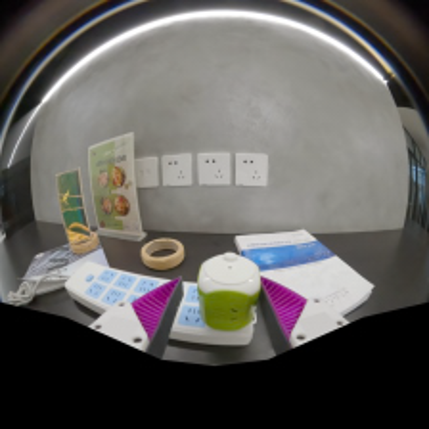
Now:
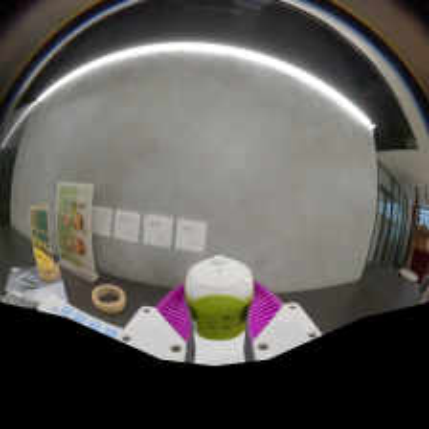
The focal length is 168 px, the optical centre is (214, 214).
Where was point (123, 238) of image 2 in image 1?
[174, 184]
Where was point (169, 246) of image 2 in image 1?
[229, 183]
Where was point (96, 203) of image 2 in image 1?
[138, 155]
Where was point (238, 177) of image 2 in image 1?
[290, 107]
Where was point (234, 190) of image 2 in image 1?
[289, 120]
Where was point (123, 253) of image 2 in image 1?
[175, 202]
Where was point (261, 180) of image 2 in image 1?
[312, 112]
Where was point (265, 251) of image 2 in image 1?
[327, 185]
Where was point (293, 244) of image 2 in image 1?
[350, 178]
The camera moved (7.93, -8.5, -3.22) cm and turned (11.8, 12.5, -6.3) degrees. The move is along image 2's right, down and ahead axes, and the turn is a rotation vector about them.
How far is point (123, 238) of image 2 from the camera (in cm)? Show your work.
In image 1: (174, 184)
Lens distortion: too large to triangulate
Estimated depth ≈ 46.8 cm
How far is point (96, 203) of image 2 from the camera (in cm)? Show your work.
In image 1: (138, 155)
Lens distortion: too large to triangulate
Estimated depth ≈ 44.9 cm
